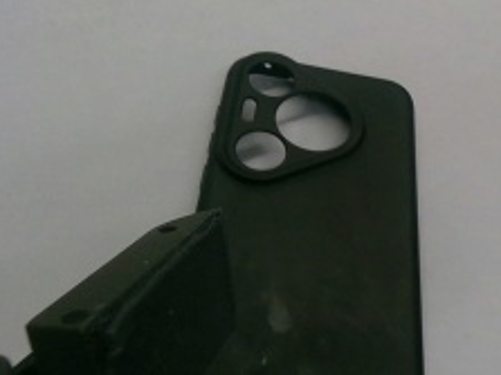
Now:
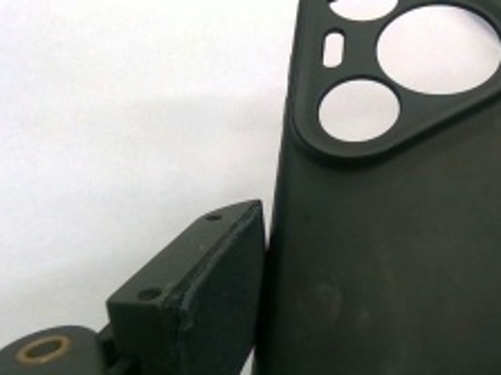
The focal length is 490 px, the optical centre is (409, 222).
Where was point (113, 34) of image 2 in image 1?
[472, 60]
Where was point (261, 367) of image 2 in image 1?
on the gripper
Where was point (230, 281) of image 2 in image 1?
on the gripper
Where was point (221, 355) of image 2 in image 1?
on the gripper
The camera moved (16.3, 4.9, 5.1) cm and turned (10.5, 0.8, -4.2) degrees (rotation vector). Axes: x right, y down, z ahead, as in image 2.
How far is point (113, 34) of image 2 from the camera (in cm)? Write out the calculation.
Match in image 1: (472, 60)
Lens distortion: small
With the camera's turn undone = (472, 60) rotated by (-10.5, -0.8, 4.2) degrees = (471, 160)
Shift in x = 471 − 113 = 358 px
Pixels from centre = 471 − 409 = 62 px
Depth = (focal length × move right − pixels from centre × move ahead) ÷ shift = (490 × 16.3 − 62 × 5.1) ÷ 358 = (7987 − 316.2) ÷ 358 = 7670.8 ÷ 358 = 21.4 cm
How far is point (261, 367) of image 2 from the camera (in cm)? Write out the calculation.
Match in image 1: it moves with the camera, so can't triangulate
Estimated depth ≈ 8.5 cm
